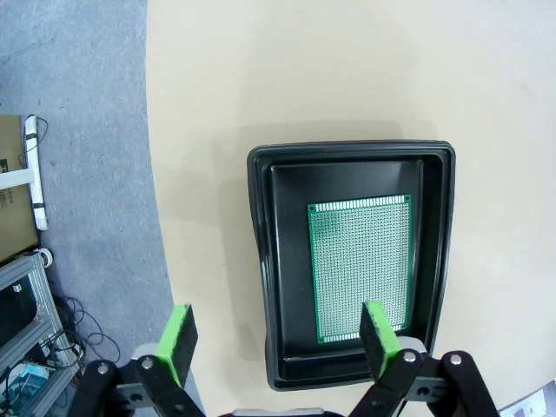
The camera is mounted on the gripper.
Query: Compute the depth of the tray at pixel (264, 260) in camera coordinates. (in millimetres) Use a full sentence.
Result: Along the camera's viewing axis, the tray at pixel (264, 260) is 196mm out.
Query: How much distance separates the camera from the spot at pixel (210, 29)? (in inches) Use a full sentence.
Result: The spot at pixel (210, 29) sits 7.5in from the camera.
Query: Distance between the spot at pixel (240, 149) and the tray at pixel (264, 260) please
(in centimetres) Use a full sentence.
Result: Measured point to point, the spot at pixel (240, 149) and the tray at pixel (264, 260) are 7.6cm apart.
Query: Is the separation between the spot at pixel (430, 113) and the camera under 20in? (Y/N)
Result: Y
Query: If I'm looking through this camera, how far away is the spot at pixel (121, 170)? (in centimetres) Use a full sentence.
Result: The spot at pixel (121, 170) has a depth from the camera of 102.5cm.
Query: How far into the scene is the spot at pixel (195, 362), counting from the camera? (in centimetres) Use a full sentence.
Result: The z-distance from the camera to the spot at pixel (195, 362) is 25.3cm.
